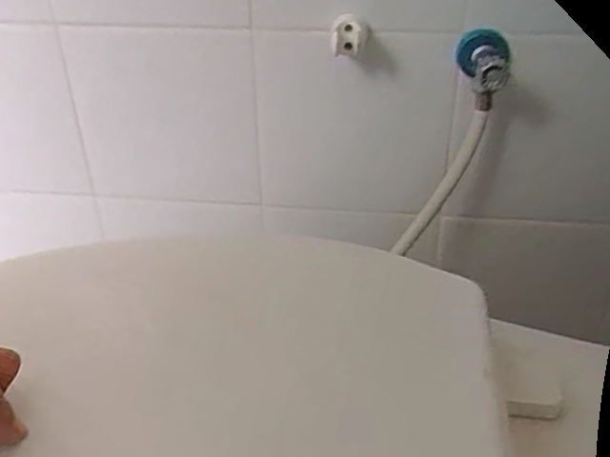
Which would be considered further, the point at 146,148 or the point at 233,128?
the point at 146,148

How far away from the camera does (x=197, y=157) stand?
0.867 metres

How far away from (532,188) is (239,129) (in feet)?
1.172

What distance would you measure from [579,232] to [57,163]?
0.602 meters

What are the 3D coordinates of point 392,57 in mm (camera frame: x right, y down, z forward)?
(86, -169, 627)

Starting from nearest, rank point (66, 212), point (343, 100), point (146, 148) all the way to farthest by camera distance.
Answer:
point (343, 100), point (66, 212), point (146, 148)

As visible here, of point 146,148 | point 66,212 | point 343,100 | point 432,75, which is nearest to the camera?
point 432,75

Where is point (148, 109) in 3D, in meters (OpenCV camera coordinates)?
(-0.203, -0.154, 0.820)

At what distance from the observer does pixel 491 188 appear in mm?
720

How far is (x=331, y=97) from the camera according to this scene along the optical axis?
702 millimetres

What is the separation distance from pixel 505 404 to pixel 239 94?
472 mm

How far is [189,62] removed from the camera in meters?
0.708

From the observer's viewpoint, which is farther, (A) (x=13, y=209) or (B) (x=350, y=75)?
(A) (x=13, y=209)

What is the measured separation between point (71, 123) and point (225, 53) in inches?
7.86

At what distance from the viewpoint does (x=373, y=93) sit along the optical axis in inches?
26.84

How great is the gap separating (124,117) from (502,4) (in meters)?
0.492

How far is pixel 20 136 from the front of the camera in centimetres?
73.9

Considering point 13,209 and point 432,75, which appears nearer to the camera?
point 432,75

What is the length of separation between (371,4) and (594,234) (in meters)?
0.346

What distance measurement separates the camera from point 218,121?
791 millimetres

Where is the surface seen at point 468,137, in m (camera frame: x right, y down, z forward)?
(0.157, -0.088, 0.610)

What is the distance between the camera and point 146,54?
71.6 cm

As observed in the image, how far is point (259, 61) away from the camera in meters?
0.670
